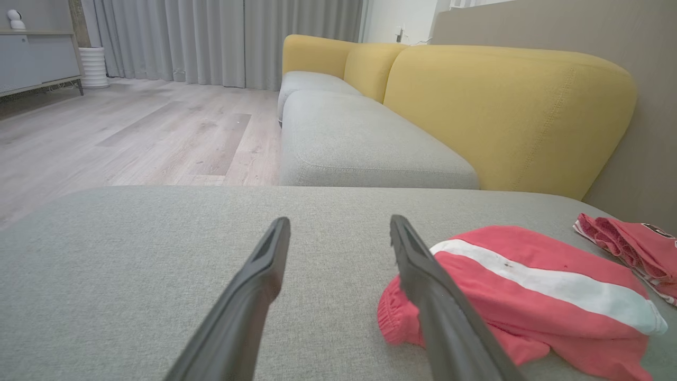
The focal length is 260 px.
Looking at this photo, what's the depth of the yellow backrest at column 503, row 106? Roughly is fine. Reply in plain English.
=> The yellow backrest at column 503, row 106 sits 73 centimeters from the camera.
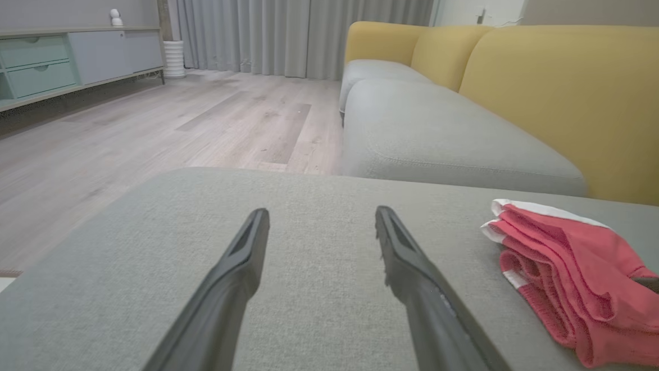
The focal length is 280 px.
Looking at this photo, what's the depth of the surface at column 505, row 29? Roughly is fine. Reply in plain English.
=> The surface at column 505, row 29 sits 126 centimeters from the camera.
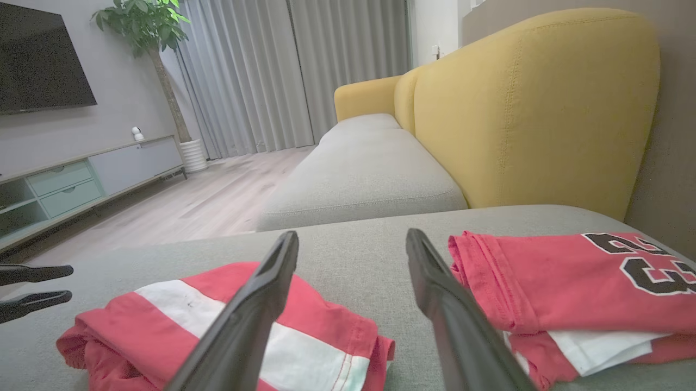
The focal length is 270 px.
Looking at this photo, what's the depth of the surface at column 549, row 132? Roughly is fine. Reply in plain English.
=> The surface at column 549, row 132 sits 49 centimeters from the camera.
